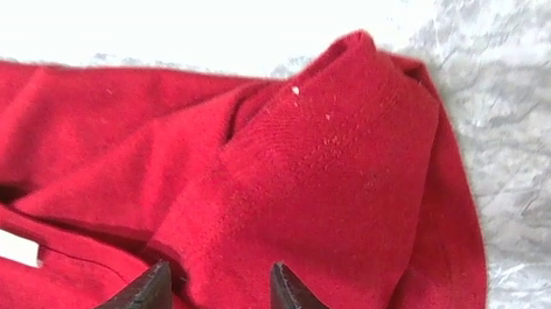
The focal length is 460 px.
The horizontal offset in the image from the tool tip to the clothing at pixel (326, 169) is four centimetres right.
